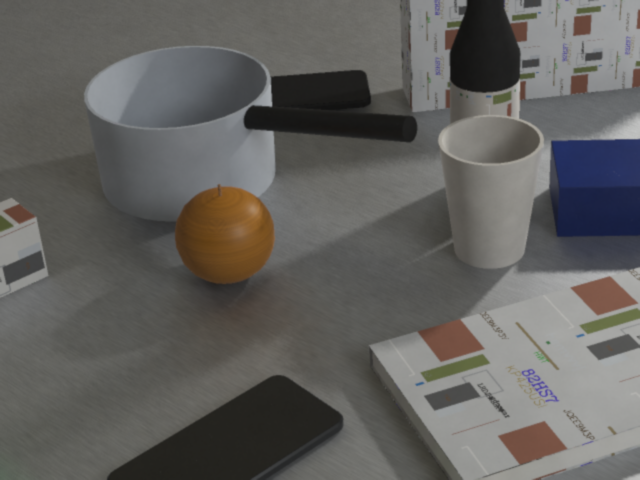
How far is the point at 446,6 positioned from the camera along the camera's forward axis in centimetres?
127.8

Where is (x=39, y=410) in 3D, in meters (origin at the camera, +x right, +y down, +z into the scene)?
(-0.207, 0.126, 0.977)

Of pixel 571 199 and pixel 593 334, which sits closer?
pixel 593 334

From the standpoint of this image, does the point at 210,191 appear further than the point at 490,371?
Yes

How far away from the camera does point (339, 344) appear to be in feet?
3.354

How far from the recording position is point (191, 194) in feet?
3.848

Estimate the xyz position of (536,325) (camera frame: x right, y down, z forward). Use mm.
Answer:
(163, 64, 995)

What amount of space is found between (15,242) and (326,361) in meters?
0.285

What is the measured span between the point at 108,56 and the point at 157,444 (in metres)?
0.680

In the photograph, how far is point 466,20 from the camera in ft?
3.614

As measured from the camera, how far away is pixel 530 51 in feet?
4.316

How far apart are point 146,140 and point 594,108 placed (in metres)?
0.463

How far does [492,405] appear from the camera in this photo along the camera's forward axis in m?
0.921

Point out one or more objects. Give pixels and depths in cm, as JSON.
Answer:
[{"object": "pot", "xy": [207, 150], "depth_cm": 115.3}]

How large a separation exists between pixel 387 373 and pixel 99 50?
695mm

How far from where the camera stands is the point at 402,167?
4.086 ft

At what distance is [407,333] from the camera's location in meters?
1.029
